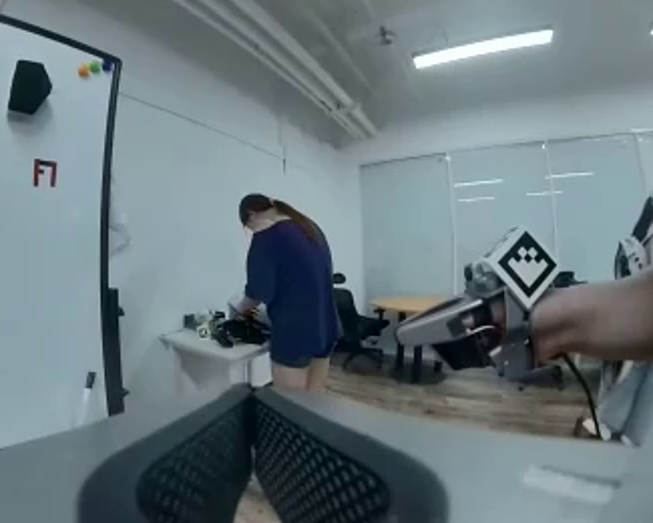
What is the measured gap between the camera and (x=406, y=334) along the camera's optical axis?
36.5cm

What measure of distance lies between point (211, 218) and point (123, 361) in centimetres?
110.1

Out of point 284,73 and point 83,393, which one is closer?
point 83,393

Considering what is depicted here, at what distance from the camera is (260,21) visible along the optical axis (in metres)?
1.594

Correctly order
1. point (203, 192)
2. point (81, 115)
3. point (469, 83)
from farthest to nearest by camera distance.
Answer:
point (469, 83) > point (203, 192) > point (81, 115)

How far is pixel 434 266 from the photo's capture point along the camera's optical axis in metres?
3.573

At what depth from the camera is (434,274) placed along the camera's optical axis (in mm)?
3579

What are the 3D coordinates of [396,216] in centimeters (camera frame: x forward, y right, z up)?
(372.5, 85.5, 53.4)

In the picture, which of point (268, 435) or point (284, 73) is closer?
point (268, 435)

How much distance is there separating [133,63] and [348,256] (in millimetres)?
2987

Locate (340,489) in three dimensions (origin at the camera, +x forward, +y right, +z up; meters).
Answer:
(0.071, 0.007, -0.059)

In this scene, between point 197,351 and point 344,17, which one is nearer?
point 197,351

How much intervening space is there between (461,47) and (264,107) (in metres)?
1.850

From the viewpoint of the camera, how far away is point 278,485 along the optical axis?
0.296 feet

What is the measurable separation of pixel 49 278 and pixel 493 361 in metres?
0.740

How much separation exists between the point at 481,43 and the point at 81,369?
11.030 ft

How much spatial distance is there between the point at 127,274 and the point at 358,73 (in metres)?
2.993

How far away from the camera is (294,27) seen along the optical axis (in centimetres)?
253.1

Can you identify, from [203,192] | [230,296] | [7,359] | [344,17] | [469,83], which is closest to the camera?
[7,359]

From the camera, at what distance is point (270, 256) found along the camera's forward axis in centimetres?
129.3

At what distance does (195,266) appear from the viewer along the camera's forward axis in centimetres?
185.2

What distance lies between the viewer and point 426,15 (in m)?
2.642

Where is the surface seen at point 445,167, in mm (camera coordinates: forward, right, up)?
(3503, 1411, 1055)
